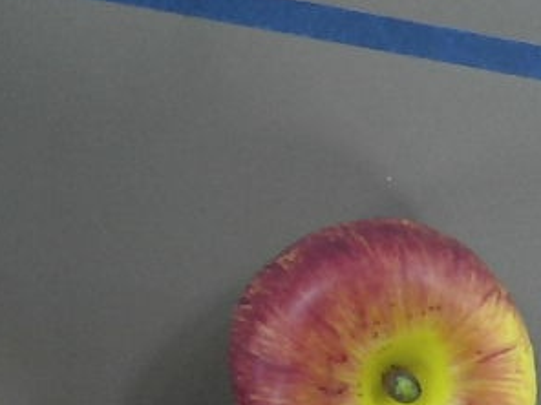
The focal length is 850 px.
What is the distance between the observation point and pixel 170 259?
0.23 meters

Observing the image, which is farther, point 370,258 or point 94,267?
point 94,267

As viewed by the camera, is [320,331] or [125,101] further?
[125,101]

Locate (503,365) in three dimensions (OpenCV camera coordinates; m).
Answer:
(0.050, 0.035, 0.176)

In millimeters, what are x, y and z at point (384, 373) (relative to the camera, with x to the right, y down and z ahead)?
(24, 36, 177)

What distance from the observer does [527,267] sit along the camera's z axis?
0.767 feet

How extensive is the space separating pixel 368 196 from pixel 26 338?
0.10 metres

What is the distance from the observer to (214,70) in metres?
0.23

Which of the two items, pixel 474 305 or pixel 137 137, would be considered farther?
pixel 137 137

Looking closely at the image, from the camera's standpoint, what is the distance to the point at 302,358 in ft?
0.57

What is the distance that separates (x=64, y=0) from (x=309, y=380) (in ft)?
0.41

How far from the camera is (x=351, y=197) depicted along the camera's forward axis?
0.23 meters

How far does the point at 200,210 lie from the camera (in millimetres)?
234

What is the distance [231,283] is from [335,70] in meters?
0.07

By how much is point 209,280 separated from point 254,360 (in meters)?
0.06

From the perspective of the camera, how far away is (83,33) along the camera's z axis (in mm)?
235

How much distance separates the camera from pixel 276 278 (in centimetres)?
18.4

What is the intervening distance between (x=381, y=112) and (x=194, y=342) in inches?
3.20

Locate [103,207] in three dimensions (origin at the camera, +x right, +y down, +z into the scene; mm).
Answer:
(-44, 1, 234)

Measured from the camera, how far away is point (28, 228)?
0.23m

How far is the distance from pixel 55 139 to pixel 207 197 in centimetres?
4.3
